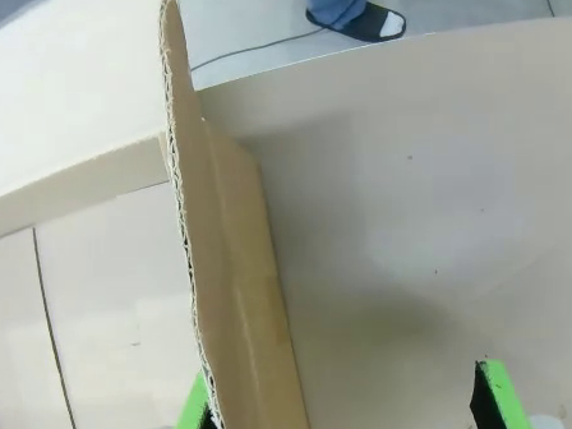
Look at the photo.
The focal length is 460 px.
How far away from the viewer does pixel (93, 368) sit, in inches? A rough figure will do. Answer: 15 inches
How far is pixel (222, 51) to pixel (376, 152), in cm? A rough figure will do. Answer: 109 centimeters
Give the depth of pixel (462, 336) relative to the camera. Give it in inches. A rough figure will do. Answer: 12 inches
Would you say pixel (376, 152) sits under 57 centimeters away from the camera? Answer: Yes
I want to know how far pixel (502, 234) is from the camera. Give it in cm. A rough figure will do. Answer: 31 centimeters
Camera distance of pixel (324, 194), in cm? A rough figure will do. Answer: 34 centimeters
